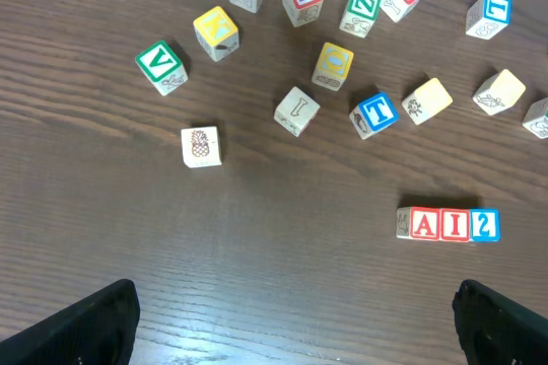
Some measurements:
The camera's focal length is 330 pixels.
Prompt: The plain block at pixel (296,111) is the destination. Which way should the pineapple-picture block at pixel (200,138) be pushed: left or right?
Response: Right.

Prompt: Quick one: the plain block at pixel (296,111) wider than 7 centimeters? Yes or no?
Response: No.

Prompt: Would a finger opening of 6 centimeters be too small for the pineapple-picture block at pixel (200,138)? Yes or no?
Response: No.

